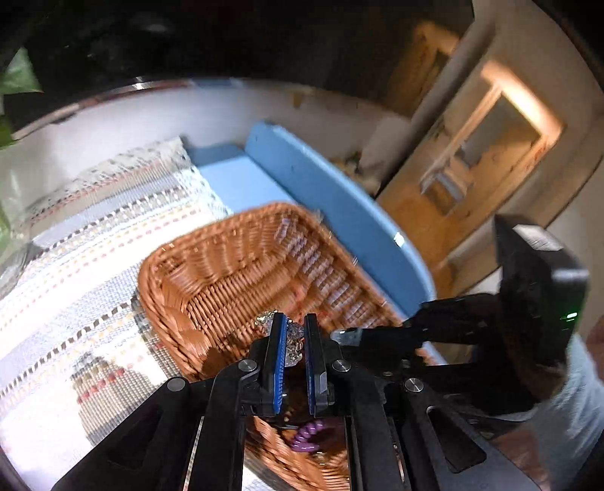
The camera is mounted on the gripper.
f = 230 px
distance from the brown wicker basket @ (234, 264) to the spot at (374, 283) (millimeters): 214
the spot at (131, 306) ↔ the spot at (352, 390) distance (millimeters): 223
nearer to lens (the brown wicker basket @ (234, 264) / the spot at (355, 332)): spot at (355, 332)
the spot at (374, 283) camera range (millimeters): 345
